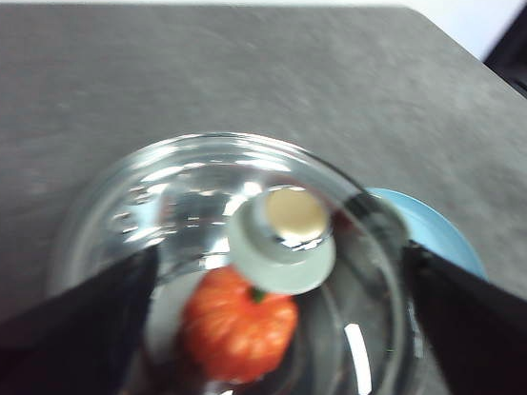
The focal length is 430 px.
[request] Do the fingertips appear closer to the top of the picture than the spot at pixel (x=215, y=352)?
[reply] yes
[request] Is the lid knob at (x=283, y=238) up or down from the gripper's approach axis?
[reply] down
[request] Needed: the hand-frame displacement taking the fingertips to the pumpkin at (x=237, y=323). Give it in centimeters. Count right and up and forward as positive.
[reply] (-2.8, -11.4, 10.6)
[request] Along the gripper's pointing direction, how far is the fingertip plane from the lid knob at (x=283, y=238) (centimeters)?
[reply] 8.9
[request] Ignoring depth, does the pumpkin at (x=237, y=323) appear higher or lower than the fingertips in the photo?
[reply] lower
